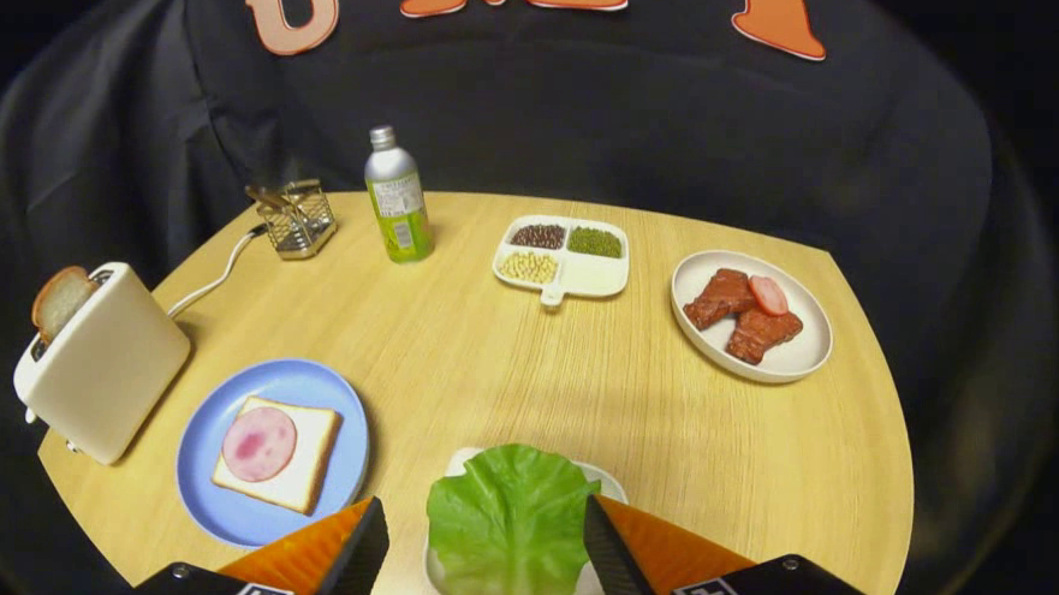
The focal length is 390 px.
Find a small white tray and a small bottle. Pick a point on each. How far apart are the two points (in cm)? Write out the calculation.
Small white tray: pixel (590, 274), depth ≈ 42.9 cm
Small bottle: pixel (393, 182), depth ≈ 39.6 cm
Offset across the image ≈ 25.0 cm
Depth offset = 42.9 − 39.6 = 3.3 cm
Distance = √(offset across the image² + depth offset²) = √(25.0² + 3.3²) = 25.2 cm
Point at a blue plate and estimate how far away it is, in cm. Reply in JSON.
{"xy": [243, 521], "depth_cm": 25.1}
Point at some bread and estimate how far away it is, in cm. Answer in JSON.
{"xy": [291, 491], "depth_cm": 26.2}
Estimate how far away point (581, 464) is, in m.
0.282
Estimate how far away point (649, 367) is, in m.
0.347
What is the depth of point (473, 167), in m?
0.671
